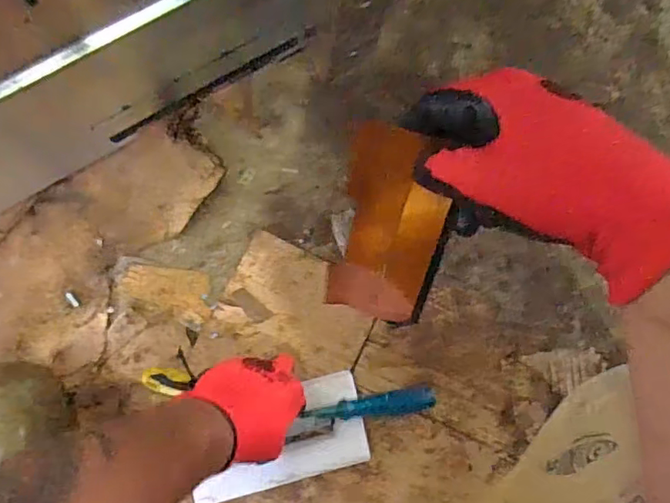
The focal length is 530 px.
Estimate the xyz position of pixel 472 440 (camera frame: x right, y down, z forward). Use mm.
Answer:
(154, 213, 585)

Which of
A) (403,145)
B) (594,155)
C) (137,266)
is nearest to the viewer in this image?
(594,155)

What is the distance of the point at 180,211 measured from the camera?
585 millimetres

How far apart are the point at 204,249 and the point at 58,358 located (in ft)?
0.615

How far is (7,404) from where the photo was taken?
0.521 metres

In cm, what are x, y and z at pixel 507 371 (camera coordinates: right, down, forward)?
(19.3, 13.5, 58.6)

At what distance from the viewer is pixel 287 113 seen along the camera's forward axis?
60.2 centimetres

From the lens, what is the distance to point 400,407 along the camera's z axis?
0.565 metres

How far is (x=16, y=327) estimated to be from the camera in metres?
0.581

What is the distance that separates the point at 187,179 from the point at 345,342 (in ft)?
0.798

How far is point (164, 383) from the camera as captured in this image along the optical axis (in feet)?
1.585

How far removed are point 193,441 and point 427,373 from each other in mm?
305

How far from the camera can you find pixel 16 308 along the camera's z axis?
584mm

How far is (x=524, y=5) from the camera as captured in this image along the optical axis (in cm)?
62.4

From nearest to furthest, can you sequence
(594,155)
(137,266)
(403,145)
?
(594,155) < (403,145) < (137,266)

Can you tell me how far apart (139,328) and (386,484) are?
316 mm

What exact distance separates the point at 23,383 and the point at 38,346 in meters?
0.051

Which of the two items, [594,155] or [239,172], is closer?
[594,155]

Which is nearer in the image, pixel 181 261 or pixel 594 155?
pixel 594 155

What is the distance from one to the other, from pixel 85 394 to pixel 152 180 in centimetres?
23.5

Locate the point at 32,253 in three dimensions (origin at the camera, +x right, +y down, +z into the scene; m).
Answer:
(-0.320, 0.003, 0.587)

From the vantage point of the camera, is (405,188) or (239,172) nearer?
(405,188)

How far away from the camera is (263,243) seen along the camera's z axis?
59.4cm
